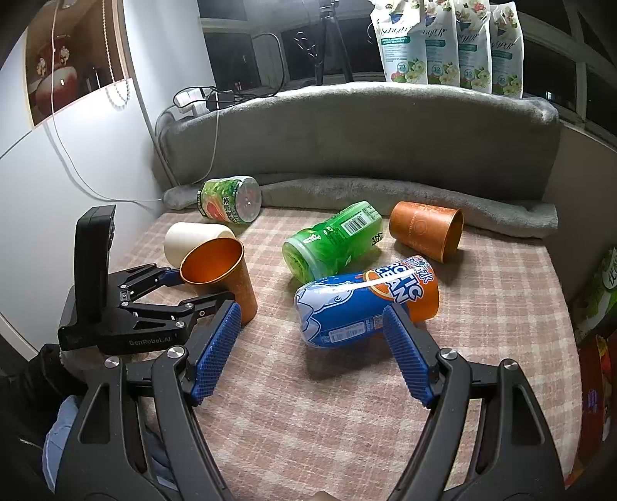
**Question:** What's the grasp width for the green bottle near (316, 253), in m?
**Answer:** Maybe 0.057 metres.

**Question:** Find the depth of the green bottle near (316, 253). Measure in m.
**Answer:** About 0.248 metres.

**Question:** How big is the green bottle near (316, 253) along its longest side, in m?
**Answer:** Approximately 0.128 metres.

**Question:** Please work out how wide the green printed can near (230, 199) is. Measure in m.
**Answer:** It measures about 0.076 metres.

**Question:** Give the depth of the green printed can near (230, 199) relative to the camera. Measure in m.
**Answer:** Roughly 0.367 metres.

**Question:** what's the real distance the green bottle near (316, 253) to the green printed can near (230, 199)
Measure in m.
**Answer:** 0.198 metres

